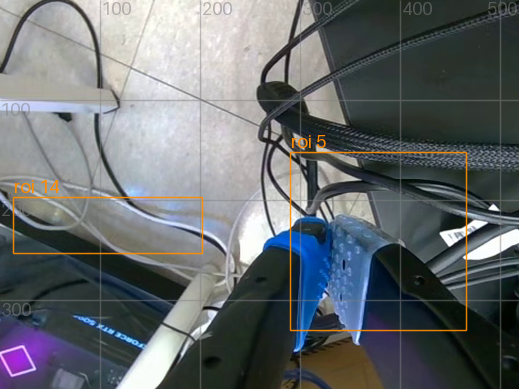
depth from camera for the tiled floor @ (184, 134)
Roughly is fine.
approx. 80 centimetres

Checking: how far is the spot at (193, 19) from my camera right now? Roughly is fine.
approx. 75 centimetres

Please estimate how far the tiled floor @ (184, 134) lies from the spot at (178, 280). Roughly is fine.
approx. 30 centimetres

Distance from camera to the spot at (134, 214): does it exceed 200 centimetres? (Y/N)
N

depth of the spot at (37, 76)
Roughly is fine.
approx. 81 centimetres

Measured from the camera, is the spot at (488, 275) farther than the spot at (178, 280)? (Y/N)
N

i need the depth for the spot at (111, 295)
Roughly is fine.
approx. 77 centimetres

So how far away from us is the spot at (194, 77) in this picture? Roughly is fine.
approx. 77 centimetres

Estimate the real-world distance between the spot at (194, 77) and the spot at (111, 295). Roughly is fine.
approx. 42 centimetres

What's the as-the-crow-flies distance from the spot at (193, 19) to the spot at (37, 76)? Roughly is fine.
approx. 31 centimetres

